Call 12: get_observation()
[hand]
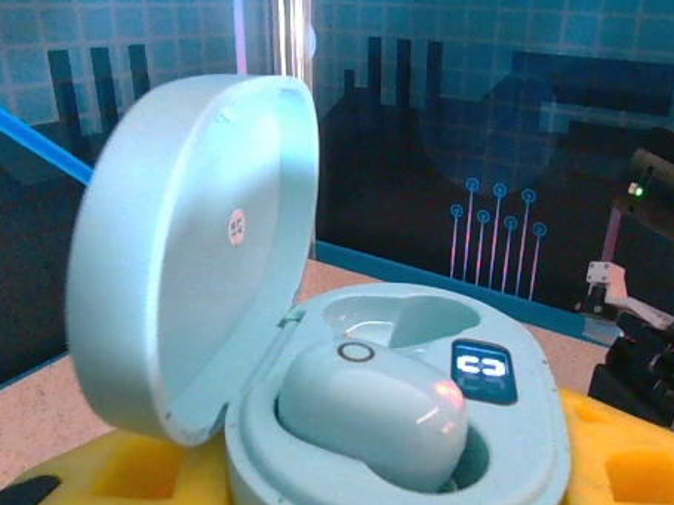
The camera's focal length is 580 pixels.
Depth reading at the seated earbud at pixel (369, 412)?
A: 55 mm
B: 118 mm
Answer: A
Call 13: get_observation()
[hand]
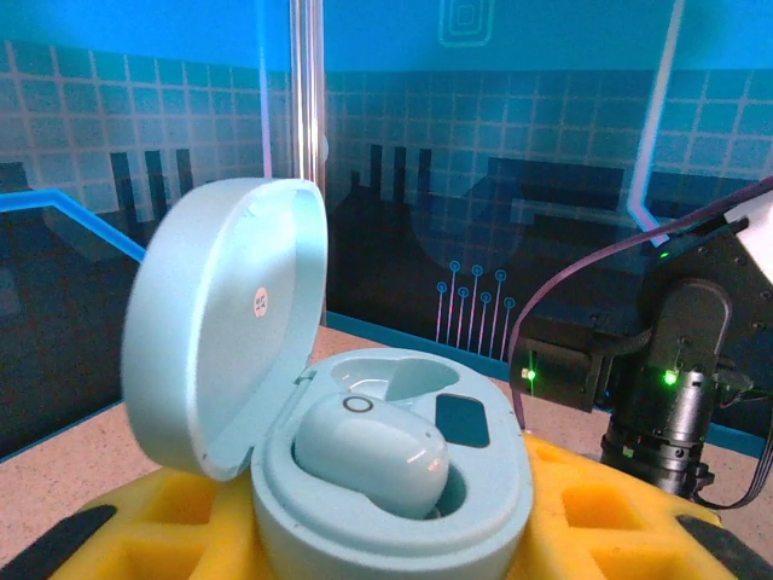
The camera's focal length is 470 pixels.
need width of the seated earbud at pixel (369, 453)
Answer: 12 mm
